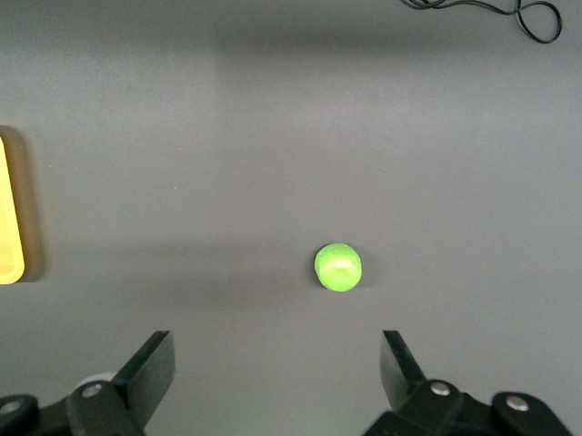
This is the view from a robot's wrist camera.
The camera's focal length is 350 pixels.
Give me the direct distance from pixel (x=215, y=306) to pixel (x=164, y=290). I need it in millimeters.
95
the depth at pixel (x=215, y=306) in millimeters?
624
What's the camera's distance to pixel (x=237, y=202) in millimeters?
587
